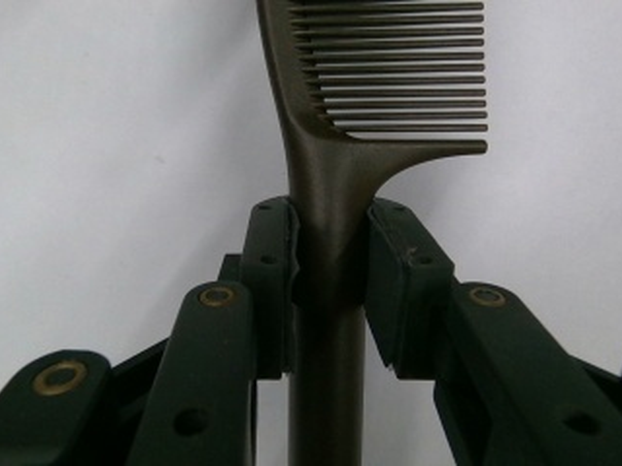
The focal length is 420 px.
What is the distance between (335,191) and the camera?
9.9 centimetres

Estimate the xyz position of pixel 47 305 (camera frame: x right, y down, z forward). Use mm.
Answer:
(-89, 25, 139)

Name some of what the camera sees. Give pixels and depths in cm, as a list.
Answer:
- comb [345, 146]: 9.8 cm

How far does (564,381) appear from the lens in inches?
2.18

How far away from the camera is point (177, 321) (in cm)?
6.7

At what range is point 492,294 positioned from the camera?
0.249 ft

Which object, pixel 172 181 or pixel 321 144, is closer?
pixel 321 144

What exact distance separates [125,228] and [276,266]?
0.275 feet

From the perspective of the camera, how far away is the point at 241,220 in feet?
0.45

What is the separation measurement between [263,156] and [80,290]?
76 millimetres

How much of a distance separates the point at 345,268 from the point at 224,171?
0.06m

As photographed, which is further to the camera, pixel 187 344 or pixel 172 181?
pixel 172 181

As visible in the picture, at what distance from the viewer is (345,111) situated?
0.336 feet

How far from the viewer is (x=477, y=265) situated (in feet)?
0.44

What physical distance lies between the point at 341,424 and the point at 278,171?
0.08 metres

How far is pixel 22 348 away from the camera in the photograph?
13.8 centimetres

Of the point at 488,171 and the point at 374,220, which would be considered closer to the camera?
the point at 374,220

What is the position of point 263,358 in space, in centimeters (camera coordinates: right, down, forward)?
(-0.9, 2.4, 8.1)
